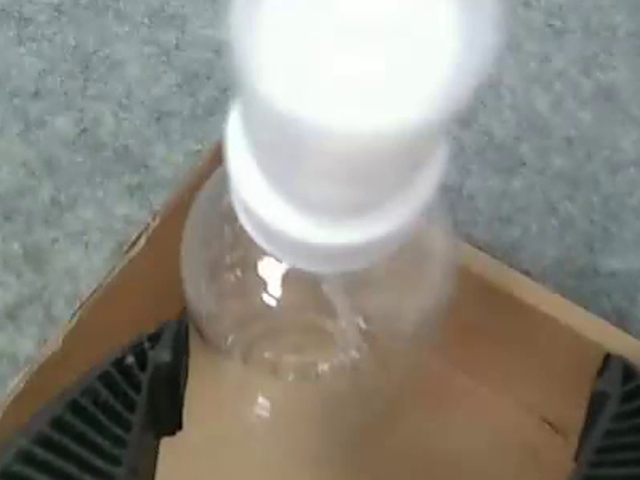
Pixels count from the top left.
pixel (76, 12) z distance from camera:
290mm
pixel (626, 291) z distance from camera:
239mm
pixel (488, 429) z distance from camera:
214mm
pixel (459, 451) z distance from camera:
211mm
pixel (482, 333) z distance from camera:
190mm
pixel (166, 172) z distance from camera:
261mm
